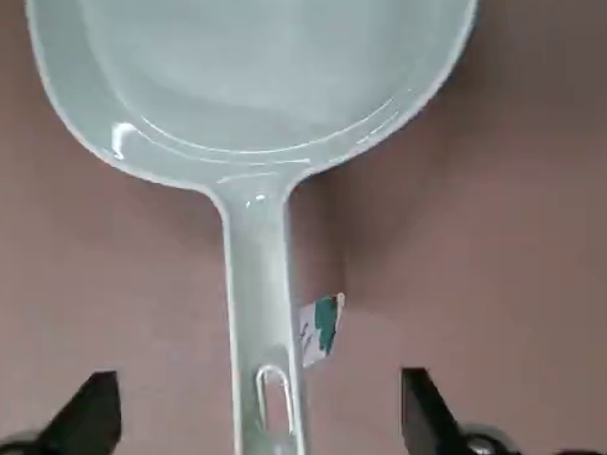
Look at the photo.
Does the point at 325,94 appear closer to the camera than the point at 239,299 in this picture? No
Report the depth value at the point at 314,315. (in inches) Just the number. 10.8
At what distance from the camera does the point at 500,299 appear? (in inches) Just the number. 10.4
